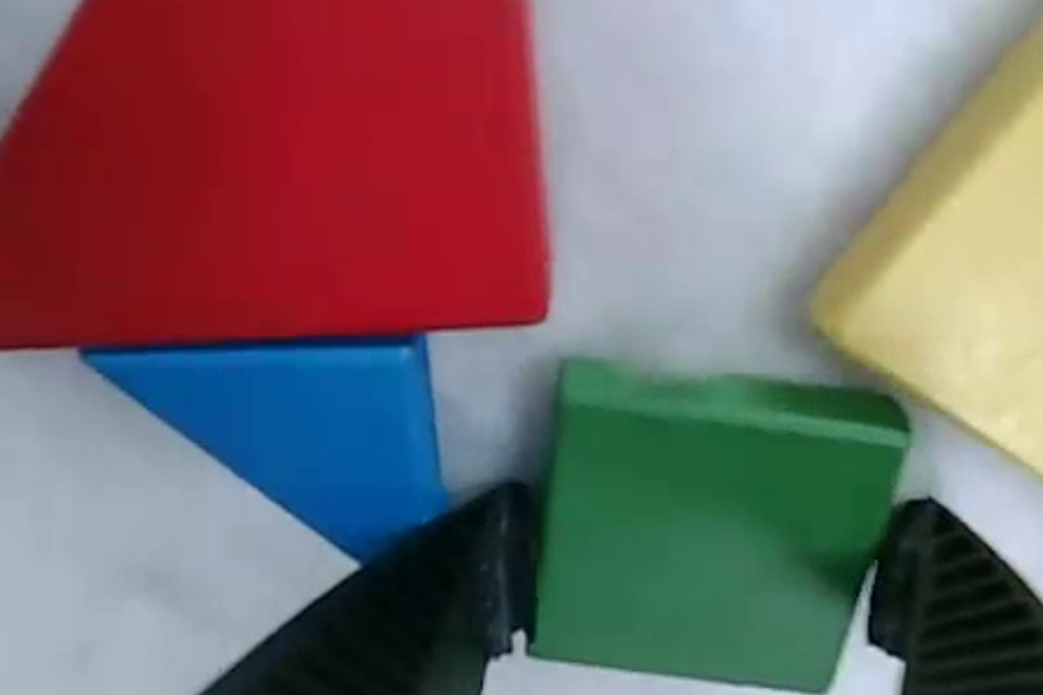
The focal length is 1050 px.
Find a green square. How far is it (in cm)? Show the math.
Position in the image: (708, 502)
Opposite edges: (540, 504), (875, 548)
Size in pixels = √((875 - 540)² + (548 - 504)²) = 338 px
True size ≈ 3.9 cm
Distance = focal length × true size / size in pixels = 1050 × 3.9 / 338 = 12.1 cm
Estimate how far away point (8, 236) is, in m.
0.104
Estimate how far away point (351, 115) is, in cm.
9.9
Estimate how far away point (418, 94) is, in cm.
9.9
